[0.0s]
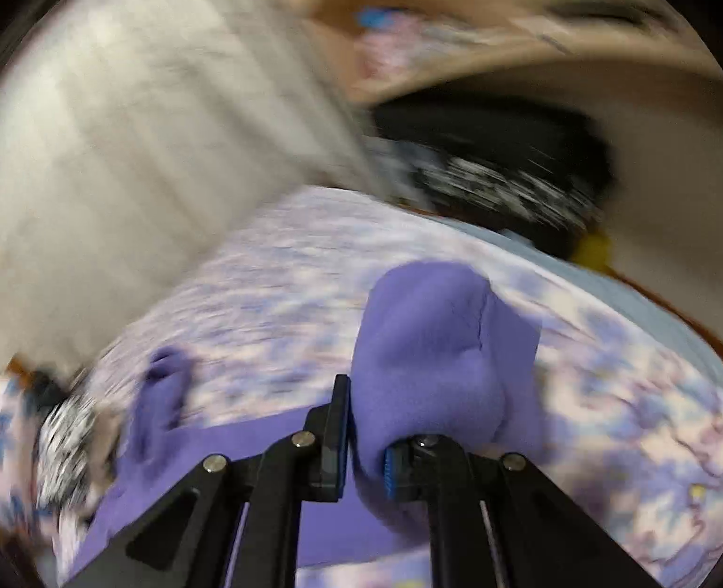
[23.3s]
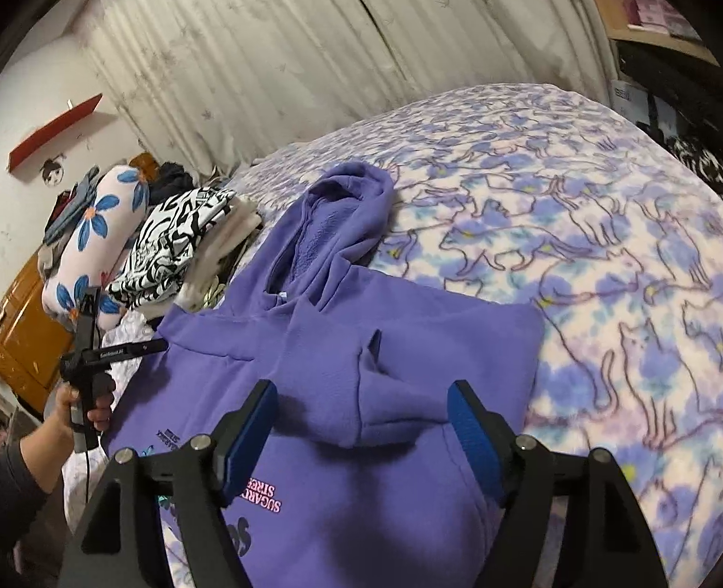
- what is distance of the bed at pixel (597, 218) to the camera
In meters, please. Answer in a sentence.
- By my estimate, the bed at pixel (597, 218) is 0.233 m from the camera.
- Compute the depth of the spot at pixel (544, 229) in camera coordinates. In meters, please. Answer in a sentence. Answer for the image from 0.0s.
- The distance between the camera and the spot at pixel (544, 229) comes out to 0.587 m.
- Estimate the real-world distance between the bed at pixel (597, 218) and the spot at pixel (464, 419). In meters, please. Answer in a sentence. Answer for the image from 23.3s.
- Going straight from the bed at pixel (597, 218) to the spot at pixel (464, 419) covers 0.295 m.
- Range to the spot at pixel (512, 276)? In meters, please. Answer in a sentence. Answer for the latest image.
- The distance between the camera and the spot at pixel (512, 276) comes out to 0.246 m.
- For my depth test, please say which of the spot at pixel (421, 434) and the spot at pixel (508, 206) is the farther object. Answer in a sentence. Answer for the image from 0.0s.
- Between the spot at pixel (421, 434) and the spot at pixel (508, 206), the one lying at greater depth is the spot at pixel (508, 206).
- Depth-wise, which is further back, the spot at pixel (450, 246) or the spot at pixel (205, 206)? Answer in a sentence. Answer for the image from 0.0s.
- Given the spot at pixel (450, 246) and the spot at pixel (205, 206), the farther one from the lens is the spot at pixel (205, 206).
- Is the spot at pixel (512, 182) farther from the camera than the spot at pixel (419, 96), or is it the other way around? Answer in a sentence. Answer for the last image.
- Of the spot at pixel (512, 182) and the spot at pixel (419, 96), the camera is farther from the spot at pixel (419, 96).
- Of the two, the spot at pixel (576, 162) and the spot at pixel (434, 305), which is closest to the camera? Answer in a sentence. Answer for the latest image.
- Between the spot at pixel (576, 162) and the spot at pixel (434, 305), the one that comes first in depth is the spot at pixel (434, 305).
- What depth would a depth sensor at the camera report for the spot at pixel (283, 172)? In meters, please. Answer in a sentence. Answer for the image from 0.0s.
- Seen from the camera, the spot at pixel (283, 172) lies at a depth of 1.184 m.
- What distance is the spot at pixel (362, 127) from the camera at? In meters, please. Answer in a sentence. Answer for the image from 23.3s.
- By my estimate, the spot at pixel (362, 127) is 0.890 m from the camera.
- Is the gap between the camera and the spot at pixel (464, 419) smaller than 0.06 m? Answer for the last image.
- Nope.
